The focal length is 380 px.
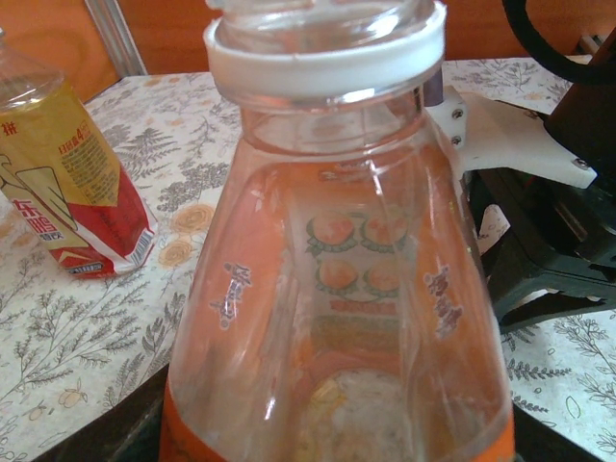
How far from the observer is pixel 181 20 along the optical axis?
0.620m

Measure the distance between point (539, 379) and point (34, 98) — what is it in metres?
0.309

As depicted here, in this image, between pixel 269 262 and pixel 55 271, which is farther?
pixel 55 271

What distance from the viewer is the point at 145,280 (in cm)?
28.4

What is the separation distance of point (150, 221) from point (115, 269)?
46mm

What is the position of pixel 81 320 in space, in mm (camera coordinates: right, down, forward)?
(-161, 64, 263)

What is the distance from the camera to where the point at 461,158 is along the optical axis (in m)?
0.139

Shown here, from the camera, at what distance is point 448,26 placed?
52.1 cm

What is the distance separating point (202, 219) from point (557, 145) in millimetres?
266

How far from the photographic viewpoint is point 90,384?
0.739ft

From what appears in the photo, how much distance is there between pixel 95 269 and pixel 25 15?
486 millimetres

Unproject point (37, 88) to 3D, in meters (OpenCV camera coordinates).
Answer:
(-0.152, -0.079, 0.208)

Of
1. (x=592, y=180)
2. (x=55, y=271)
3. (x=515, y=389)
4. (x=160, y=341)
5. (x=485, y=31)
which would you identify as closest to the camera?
(x=592, y=180)

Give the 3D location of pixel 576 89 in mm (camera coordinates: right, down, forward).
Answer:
(102, -54, 142)

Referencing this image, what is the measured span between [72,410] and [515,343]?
25.5cm

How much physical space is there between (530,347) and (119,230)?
0.891 feet

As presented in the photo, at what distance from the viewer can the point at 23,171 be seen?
0.719 ft

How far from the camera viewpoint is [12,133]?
0.669ft

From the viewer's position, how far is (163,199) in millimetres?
360

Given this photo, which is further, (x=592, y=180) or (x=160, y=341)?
(x=160, y=341)

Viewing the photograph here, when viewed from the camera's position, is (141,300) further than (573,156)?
Yes

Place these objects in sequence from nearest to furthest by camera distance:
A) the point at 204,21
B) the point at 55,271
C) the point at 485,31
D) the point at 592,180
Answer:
the point at 592,180
the point at 55,271
the point at 485,31
the point at 204,21

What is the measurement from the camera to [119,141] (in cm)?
46.8
